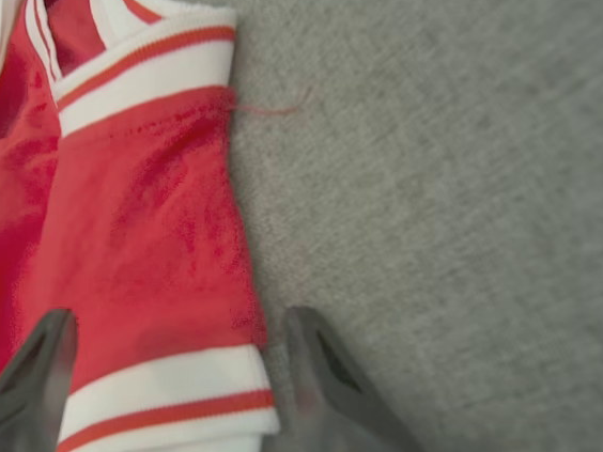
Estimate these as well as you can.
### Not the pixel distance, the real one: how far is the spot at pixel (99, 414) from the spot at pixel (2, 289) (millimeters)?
Around 86 mm, point to point.

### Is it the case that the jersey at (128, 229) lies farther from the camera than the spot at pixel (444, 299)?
Yes

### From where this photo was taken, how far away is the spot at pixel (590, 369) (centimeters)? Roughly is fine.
Maybe 7 cm.

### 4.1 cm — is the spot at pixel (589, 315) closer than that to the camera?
No

